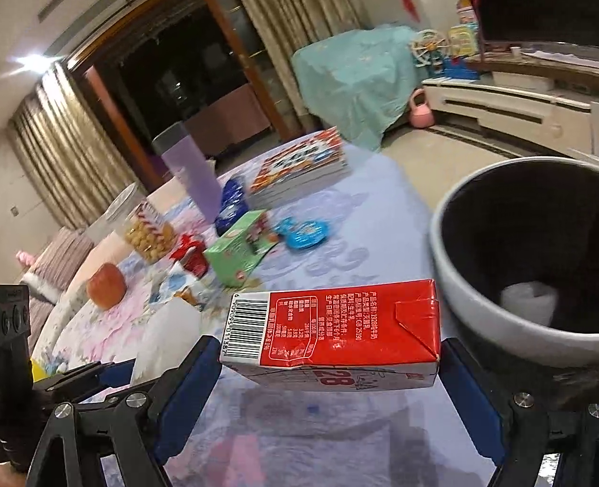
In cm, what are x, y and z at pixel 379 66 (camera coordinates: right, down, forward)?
(48.0, -113.7, 157.2)

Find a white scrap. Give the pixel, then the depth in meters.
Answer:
(529, 300), 0.229 meters

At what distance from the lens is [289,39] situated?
2.126m

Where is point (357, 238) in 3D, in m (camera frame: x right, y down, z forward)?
(0.054, -0.005, 0.271)

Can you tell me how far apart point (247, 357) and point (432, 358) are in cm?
6.3

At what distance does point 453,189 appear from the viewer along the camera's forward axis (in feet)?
0.706

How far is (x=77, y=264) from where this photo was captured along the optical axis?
1.922m

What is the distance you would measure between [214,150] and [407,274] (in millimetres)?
3913

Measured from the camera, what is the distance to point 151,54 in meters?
2.618

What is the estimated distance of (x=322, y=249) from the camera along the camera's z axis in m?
0.284

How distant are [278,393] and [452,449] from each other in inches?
4.85

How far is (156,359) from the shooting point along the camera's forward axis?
16.2 cm

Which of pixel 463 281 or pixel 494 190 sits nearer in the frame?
pixel 463 281

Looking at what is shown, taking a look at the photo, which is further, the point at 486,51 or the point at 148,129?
the point at 148,129

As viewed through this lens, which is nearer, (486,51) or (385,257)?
(385,257)

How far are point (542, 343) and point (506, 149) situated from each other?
4.657ft

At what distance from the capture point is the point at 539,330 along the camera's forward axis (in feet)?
0.318

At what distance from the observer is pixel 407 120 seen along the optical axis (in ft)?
5.710
